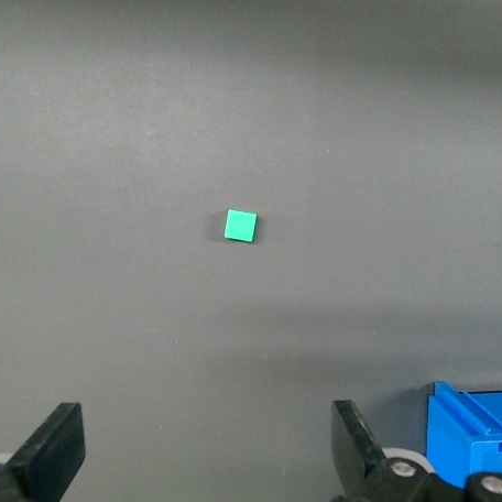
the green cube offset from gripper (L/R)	right 1.6 cm
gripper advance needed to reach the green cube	38.9 cm
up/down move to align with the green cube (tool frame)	up 8.4 cm
